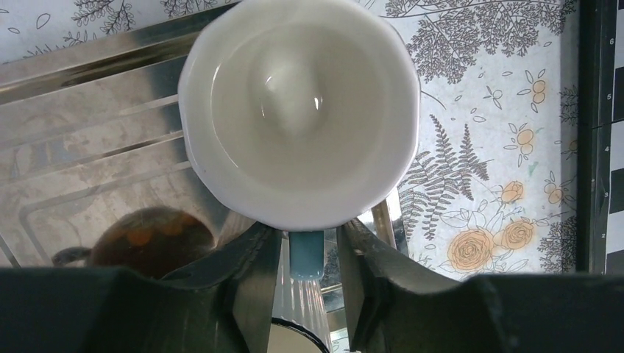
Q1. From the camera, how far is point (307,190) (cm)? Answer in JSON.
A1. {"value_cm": 11.4}

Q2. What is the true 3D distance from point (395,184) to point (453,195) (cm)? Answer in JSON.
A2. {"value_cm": 15.7}

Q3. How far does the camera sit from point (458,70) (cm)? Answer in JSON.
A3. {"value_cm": 21.9}

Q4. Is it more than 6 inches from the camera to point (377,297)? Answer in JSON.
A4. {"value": false}

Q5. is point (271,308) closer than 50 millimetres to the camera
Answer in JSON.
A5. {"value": false}

